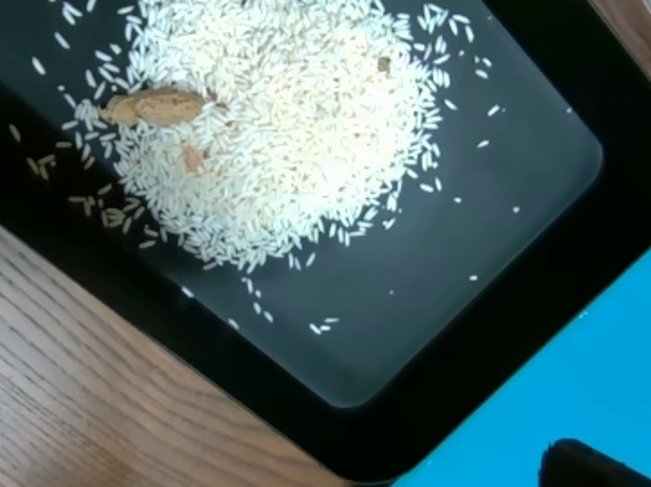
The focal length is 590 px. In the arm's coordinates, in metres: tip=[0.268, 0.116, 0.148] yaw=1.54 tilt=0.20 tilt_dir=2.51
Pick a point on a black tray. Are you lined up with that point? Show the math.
Black tray: at (365, 398)
Going straight down, the gripper lands at: (217, 231)
Error right in the image ≈ 0.069 m
Error up in the image ≈ -0.082 m
Image right, in the arm's axes = (cos(yaw), sin(yaw)) = (cos(1.54), sin(1.54)) = (0.031, 1.000)
Image up, in the arm's axes = (-sin(yaw), cos(yaw)) = (-1.000, 0.031)
Move = error right × image right + error up × image up = 0.069 × (0.031, 1.000) + (-0.082) × (-1.000, 0.031) = (0.084, 0.066) m
New position = tip + move = (0.268, 0.116) + (0.084, 0.066) = (0.352, 0.182) m
Length of the move = √(0.084² + 0.066²) = 0.107 m
Lined up (within 0.02 m)? 0.107 ≥ 0.02, so no
